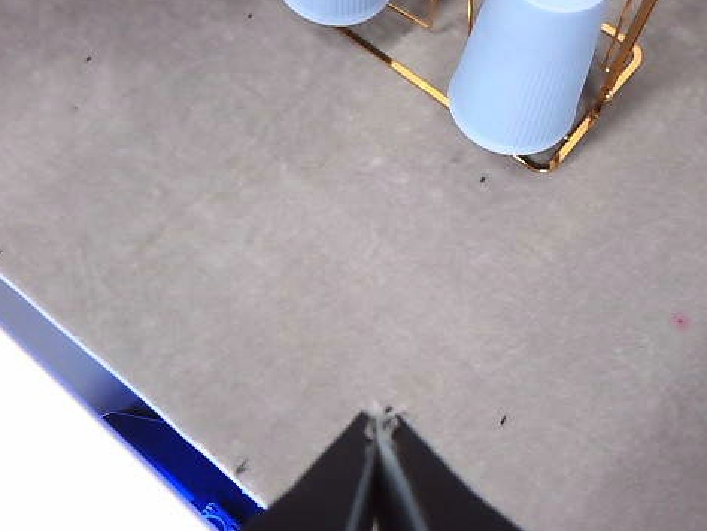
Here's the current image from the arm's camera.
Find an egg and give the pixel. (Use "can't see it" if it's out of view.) can't see it
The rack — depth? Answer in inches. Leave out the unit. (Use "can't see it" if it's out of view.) 16.2
